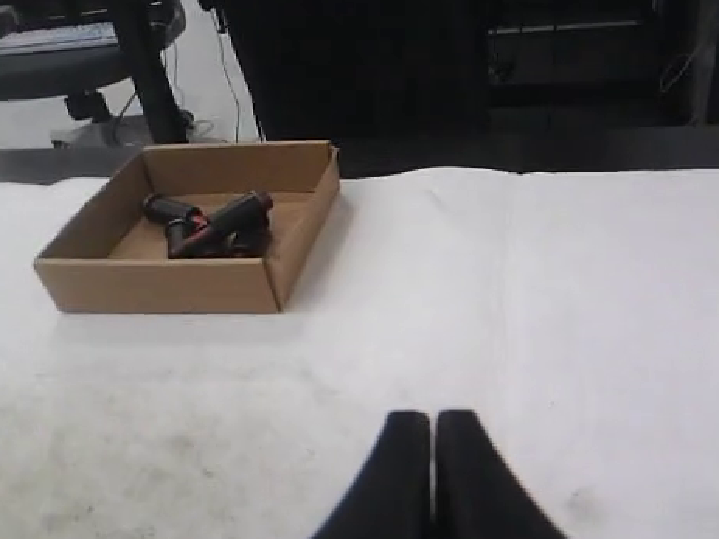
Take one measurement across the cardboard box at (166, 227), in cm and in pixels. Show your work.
Actual size ~ 17.1 cm
Edges: (64, 227), (320, 227)
Apparent size = 320 - 64 = 256 px
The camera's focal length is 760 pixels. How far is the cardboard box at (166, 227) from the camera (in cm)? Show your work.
Depth = focal length * actual size / apparent size = 760 * 17.1 / 256 = 50.8 cm
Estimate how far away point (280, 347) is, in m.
0.445
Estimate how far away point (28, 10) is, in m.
2.143
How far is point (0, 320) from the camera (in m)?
0.489
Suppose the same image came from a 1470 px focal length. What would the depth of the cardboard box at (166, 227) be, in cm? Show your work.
Depth = focal length * actual size / apparent size = 1470 * 17.1 / 256 = 98.2 cm
